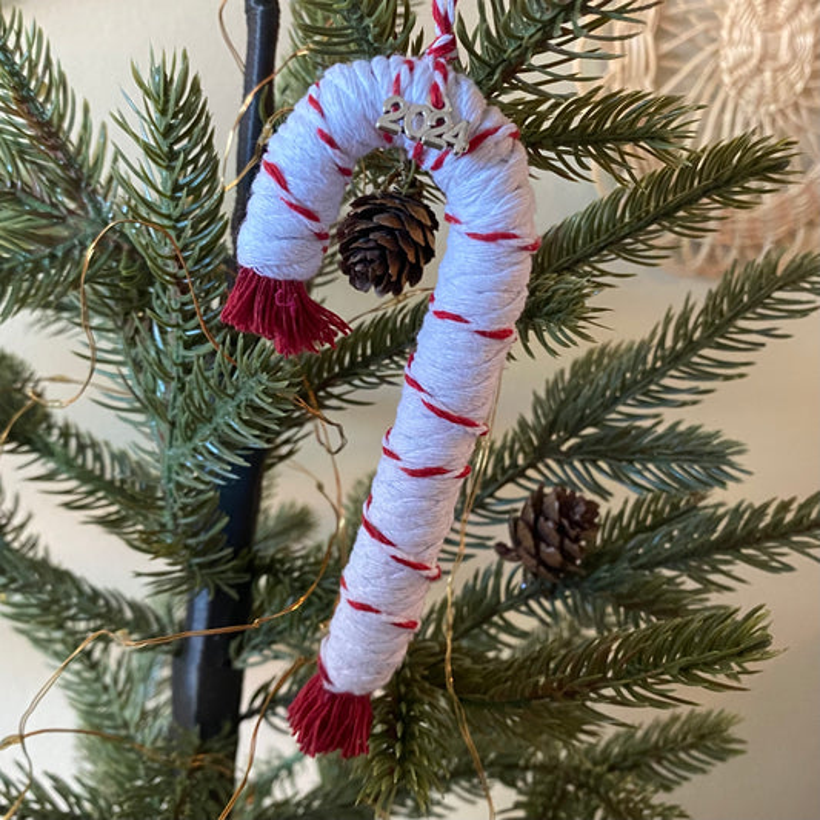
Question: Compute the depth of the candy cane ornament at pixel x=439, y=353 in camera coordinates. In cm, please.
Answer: approximately 24.6 cm

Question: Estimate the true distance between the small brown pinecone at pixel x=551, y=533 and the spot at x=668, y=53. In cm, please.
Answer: approximately 16.3 cm

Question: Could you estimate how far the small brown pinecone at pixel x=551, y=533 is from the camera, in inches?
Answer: approximately 12.4 in

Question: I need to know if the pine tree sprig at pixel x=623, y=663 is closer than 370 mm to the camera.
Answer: yes

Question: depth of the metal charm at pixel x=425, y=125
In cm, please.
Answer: approximately 23.0 cm

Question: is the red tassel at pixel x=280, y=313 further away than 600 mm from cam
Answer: no

